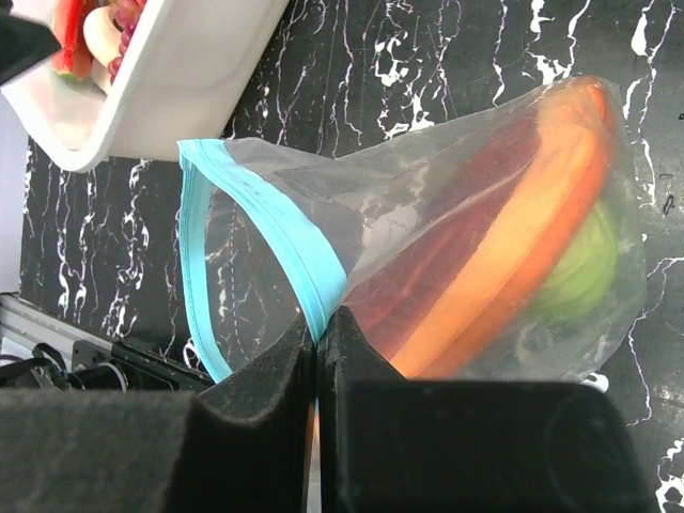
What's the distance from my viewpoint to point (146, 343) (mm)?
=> 556
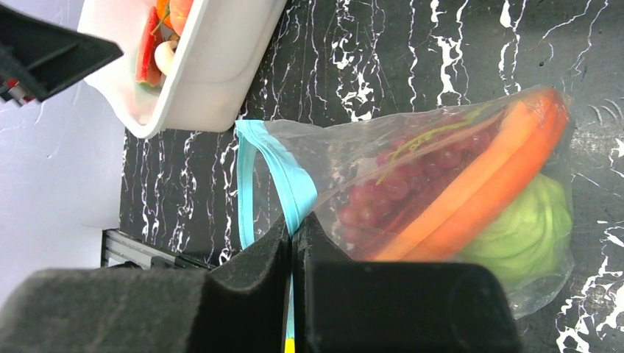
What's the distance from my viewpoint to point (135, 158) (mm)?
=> 707
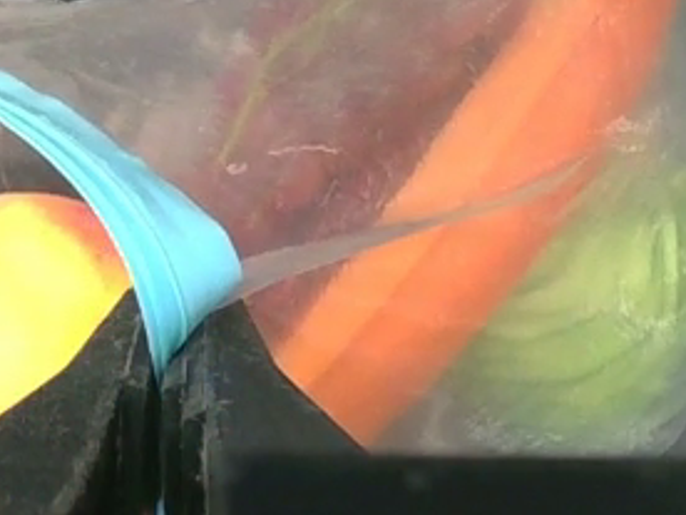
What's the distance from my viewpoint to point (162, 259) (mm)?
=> 121
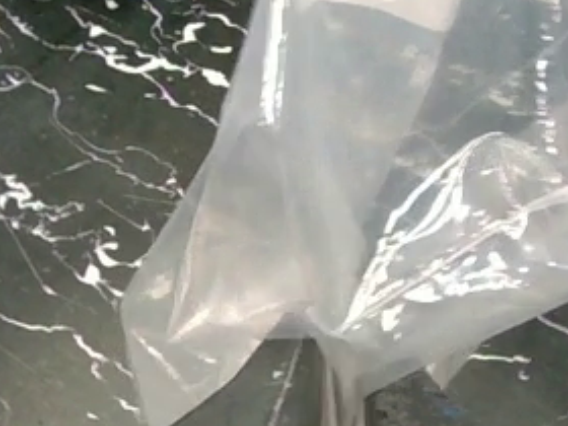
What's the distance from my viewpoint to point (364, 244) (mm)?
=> 147
